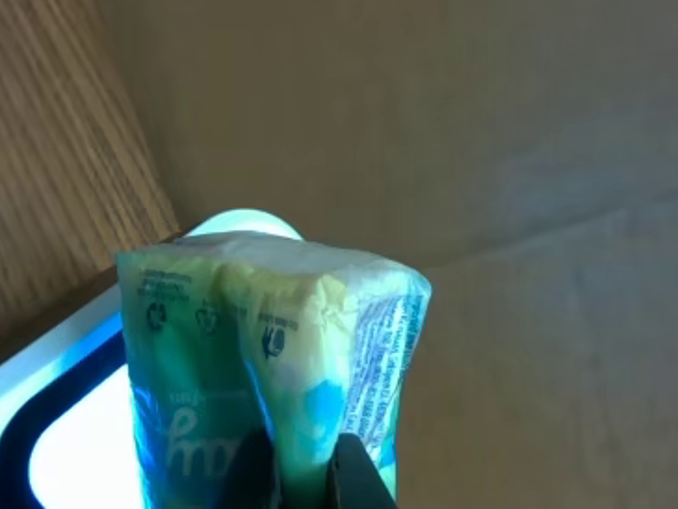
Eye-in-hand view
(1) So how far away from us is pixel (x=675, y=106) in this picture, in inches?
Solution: about 7.0 inches
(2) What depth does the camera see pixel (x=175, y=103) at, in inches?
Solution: about 10.0 inches
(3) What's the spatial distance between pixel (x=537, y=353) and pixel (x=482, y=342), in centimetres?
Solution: about 1.9 centimetres
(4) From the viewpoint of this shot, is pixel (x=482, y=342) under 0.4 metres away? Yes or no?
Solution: yes
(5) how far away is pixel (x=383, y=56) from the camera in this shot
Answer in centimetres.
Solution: about 21.5 centimetres
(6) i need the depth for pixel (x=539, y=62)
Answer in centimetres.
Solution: about 19.2 centimetres
